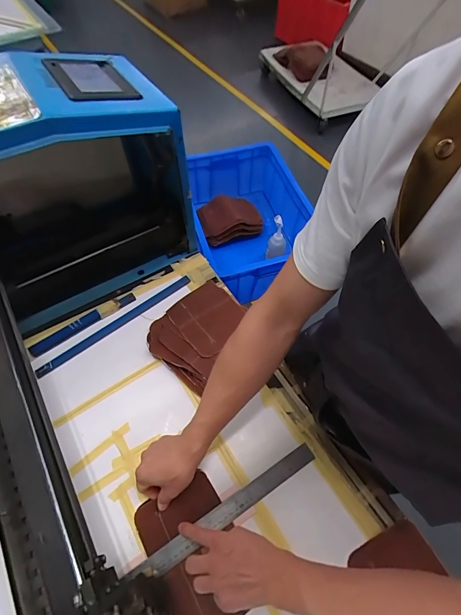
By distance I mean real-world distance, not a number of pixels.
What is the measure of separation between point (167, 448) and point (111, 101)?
52.1 cm

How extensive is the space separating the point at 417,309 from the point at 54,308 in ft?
2.225

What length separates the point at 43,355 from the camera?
0.636m

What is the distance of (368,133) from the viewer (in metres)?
0.264

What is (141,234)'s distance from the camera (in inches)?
27.07

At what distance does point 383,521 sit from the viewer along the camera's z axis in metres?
0.504

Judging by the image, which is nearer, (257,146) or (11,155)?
(11,155)

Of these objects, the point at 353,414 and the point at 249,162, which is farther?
the point at 249,162

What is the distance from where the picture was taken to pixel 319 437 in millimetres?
570

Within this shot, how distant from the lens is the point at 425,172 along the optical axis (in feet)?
0.765

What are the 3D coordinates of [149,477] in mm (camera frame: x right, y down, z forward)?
(-119, 249, 472)

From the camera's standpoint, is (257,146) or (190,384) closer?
(190,384)

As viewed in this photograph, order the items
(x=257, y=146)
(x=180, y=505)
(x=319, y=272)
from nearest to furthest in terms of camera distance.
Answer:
(x=319, y=272)
(x=180, y=505)
(x=257, y=146)

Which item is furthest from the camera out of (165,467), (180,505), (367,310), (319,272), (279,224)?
(279,224)

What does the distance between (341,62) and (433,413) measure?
2.240 metres

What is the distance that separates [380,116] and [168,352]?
0.498m

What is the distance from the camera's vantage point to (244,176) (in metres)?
1.139

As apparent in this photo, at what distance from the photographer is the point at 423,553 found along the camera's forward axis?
462mm

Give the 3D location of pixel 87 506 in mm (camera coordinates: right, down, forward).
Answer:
(-227, 316, 512)

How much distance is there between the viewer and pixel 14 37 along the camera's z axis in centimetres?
125.5

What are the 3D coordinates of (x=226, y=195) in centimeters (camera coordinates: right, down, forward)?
(-1.5, -39.9, 115.0)

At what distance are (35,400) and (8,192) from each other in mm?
438

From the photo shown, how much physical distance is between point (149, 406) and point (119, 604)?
293 mm
